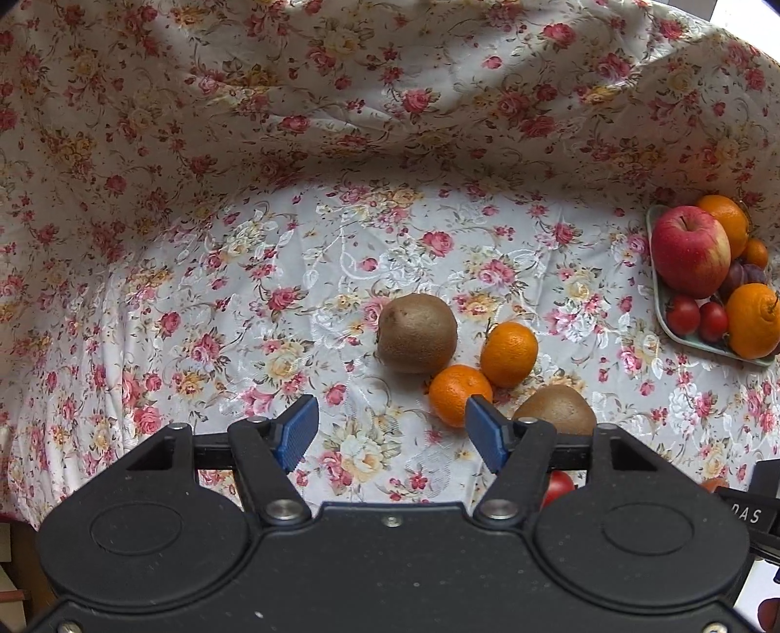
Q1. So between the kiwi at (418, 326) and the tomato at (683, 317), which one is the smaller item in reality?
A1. The tomato.

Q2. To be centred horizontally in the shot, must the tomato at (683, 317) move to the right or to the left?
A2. Left.

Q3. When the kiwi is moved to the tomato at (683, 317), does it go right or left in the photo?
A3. Right.

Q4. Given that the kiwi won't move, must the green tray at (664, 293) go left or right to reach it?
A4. Left.

